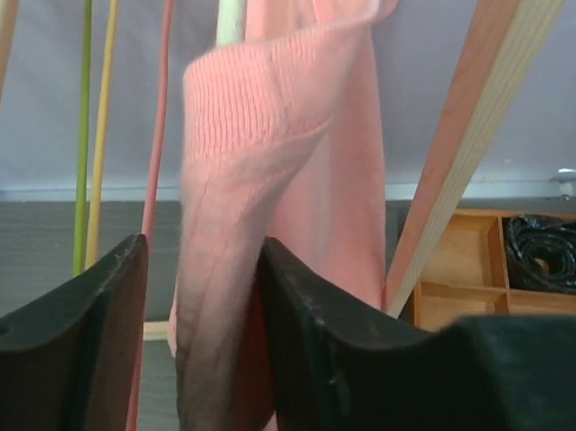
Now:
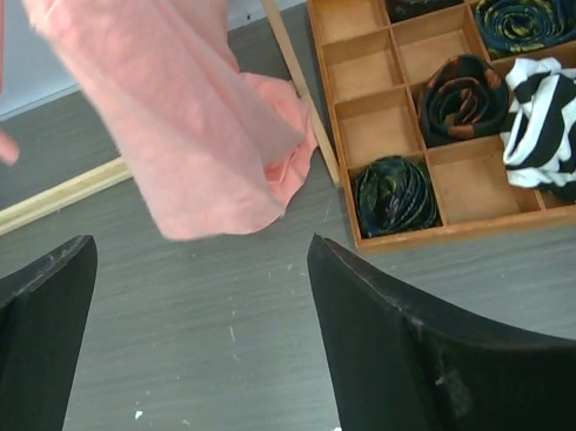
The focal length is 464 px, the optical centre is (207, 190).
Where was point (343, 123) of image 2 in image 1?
hidden
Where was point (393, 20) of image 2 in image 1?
[512, 284]
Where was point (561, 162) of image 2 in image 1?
out of view
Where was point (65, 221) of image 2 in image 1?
hidden
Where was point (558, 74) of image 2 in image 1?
out of view
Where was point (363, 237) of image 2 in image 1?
out of view
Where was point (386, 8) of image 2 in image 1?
[506, 265]
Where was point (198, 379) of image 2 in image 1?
out of view
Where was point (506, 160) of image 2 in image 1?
out of view
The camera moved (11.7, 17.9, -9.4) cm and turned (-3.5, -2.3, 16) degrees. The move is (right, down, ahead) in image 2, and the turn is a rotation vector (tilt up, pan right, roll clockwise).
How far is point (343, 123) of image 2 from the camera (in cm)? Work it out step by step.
In image 1: hidden, so can't triangulate
Depth by eye ≈ 57.0 cm
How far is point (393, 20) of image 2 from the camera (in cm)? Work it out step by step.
In image 1: (512, 284)
Lens distortion: small
With the camera's turn undone = (512, 284) rotated by (3.5, 2.3, -16) degrees = (548, 165)
Parallax in x = 548 - 393 = 155 px
Pixels from centre = 548 - 207 = 341 px
Depth = (focal length × move right - pixels from centre × move ahead) / parallax = (464 × 11.7 - 341 × (-9.4)) / 155 = (5428.8 - (-3205.4)) / 155 = 8634.2 / 155 = 55.7 cm
